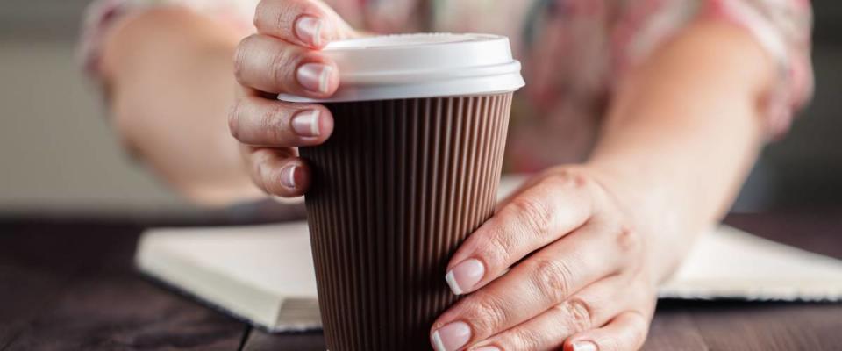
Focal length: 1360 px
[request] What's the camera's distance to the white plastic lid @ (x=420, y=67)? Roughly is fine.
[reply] 51 centimeters
